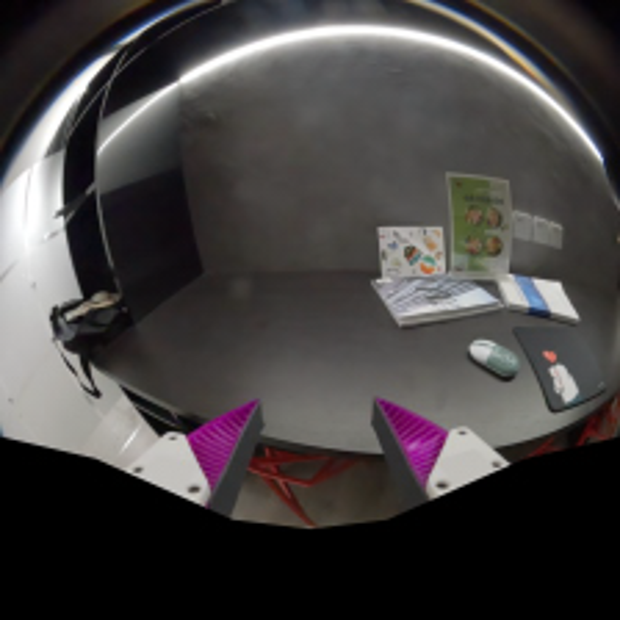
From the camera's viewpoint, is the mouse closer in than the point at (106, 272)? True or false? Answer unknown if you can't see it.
True
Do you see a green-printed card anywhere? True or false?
True
